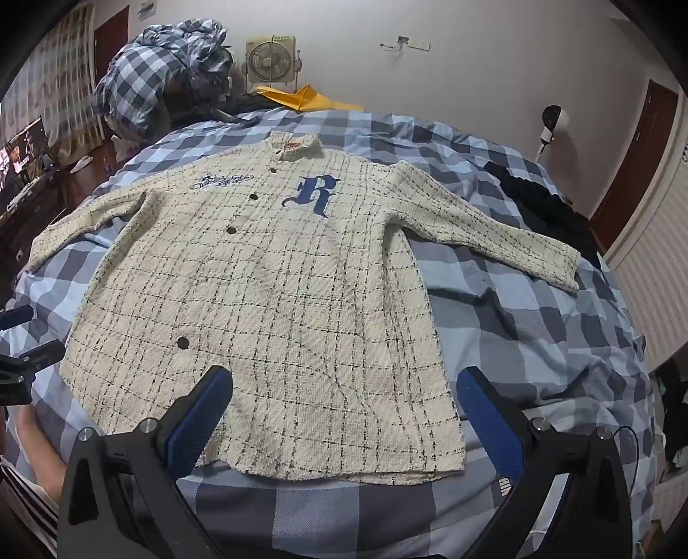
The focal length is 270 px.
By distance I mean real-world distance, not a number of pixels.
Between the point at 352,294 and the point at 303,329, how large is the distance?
3.01 inches

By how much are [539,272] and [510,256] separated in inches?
2.84

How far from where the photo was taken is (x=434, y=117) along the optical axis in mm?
1685

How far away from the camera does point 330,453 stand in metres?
0.220

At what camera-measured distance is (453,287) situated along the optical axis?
0.375 m

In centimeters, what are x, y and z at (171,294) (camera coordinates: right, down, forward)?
(-24.2, 0.2, 31.2)

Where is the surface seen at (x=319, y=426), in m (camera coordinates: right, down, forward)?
(-0.025, 0.130, 0.234)

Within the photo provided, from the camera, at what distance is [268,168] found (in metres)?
0.539

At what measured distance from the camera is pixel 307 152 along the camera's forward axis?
0.587 metres

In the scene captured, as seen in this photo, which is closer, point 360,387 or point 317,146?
point 360,387

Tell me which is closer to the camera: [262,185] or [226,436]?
[226,436]

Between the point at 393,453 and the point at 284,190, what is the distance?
472mm

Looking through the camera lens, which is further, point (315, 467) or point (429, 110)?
point (429, 110)

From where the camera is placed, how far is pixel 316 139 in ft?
1.923

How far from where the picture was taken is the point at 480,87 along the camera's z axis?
1391mm

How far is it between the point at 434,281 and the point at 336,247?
153 millimetres

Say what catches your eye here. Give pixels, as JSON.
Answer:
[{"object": "screen", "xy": [26, 146]}]

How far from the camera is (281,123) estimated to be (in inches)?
29.93
